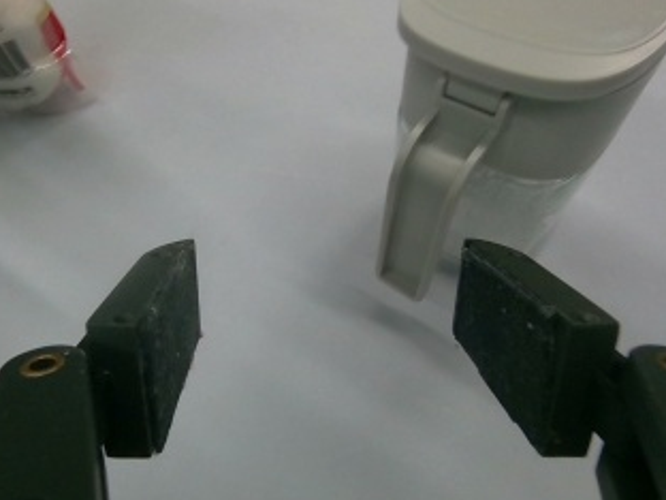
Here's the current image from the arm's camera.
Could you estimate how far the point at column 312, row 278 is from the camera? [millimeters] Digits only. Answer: 219
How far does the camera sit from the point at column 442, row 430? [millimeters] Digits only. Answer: 180
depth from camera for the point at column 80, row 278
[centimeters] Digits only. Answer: 22.4
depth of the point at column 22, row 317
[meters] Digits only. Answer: 0.215
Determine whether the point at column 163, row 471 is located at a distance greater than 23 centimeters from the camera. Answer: no
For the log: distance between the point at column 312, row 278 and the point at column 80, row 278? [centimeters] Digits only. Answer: 11.9
